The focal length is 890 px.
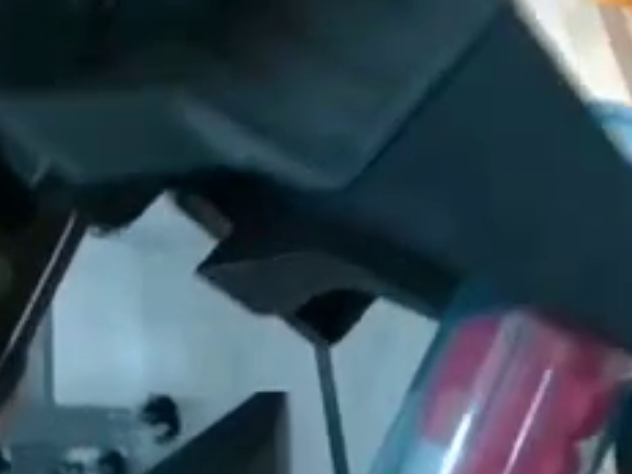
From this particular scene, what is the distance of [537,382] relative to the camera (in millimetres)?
93

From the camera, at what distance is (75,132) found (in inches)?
4.30

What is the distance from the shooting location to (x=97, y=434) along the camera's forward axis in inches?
124.64

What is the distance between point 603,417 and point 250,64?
0.06 meters

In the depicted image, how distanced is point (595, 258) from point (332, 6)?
42mm

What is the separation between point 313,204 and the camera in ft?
0.34

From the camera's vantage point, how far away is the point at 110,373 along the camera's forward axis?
3.55 m

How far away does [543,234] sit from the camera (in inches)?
3.66

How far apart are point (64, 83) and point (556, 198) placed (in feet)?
0.19

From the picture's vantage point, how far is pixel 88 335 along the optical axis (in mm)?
3753

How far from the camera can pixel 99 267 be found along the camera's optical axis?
3797 mm

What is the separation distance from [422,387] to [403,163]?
0.03 m

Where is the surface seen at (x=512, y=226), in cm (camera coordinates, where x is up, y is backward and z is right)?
(0.1, -9.4, 2.1)

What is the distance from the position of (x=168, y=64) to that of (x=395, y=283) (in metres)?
0.05

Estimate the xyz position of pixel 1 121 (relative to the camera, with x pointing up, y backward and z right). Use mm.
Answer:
(13, -108, -37)

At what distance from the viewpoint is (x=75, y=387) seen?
370.2 centimetres

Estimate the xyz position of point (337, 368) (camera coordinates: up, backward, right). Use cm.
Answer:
(-35.7, -239.6, 6.3)
